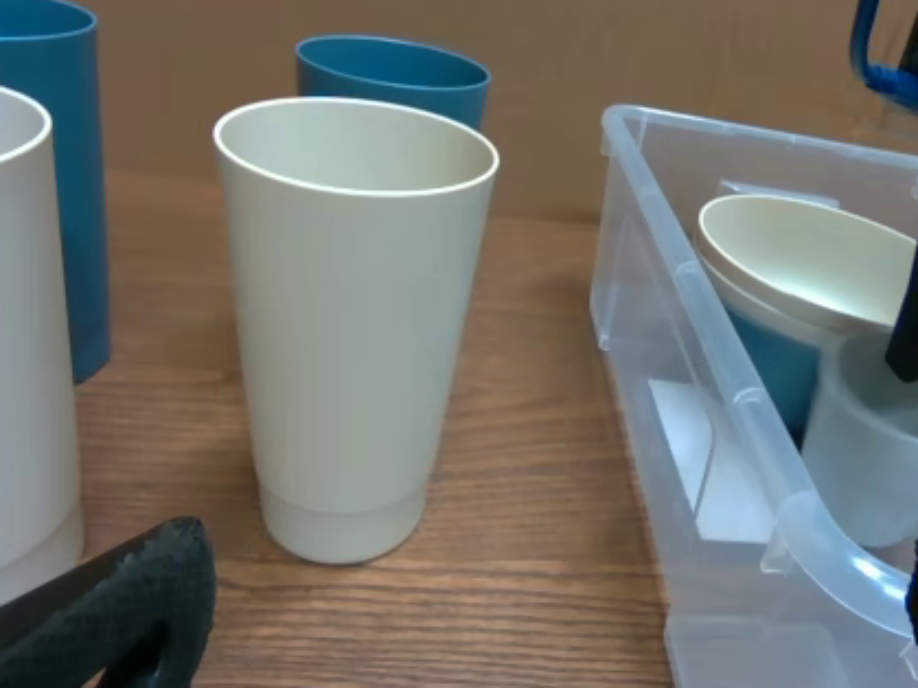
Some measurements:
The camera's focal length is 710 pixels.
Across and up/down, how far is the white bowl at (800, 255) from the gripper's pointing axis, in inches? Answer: right by 6.1 inches, down by 4.2 inches
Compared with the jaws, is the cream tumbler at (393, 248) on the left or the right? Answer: left
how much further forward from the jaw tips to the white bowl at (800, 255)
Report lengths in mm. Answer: about 368 millimeters
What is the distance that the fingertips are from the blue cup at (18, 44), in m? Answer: about 0.290 meters
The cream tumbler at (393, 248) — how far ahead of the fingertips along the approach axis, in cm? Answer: about 12.3 centimeters
